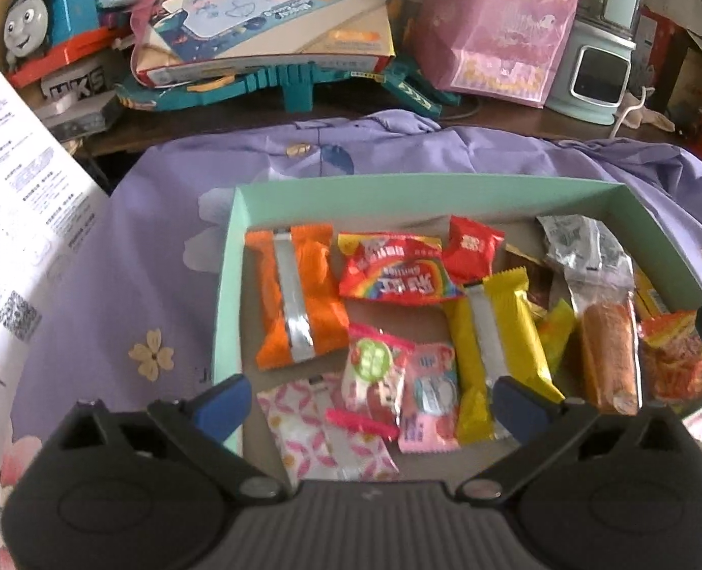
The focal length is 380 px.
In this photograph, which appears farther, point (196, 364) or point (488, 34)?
point (488, 34)

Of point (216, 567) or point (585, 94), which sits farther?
point (585, 94)

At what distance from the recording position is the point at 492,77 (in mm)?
446

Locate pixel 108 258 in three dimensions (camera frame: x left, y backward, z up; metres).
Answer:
(0.226, -0.299, 0.025)

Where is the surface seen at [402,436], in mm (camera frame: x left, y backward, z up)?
(-28, -202, -86)

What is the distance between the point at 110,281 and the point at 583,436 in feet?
1.12

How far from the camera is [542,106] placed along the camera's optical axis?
20.16 inches

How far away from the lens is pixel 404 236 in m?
0.29

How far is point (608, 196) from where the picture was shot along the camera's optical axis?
0.32 metres

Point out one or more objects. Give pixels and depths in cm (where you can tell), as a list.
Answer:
- clear-wrapped orange cake stick (608, 352)
- mint-green box (417, 184): 29.3 cm
- blue toy train (51, 6)
- drawing-mat box (264, 11): 36.6 cm
- red rainbow-printed candy bag (395, 270): 27.1 cm
- white instruction sheet (5, 174)

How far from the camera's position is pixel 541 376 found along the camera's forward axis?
0.651 ft

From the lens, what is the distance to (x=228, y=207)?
1.122ft

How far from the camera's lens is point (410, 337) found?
24.9 centimetres

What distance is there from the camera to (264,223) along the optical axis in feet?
0.99

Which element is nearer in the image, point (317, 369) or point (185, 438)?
point (185, 438)

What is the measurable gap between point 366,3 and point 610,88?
1.396ft

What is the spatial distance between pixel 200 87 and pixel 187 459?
45.8 centimetres

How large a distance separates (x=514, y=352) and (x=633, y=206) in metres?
0.24
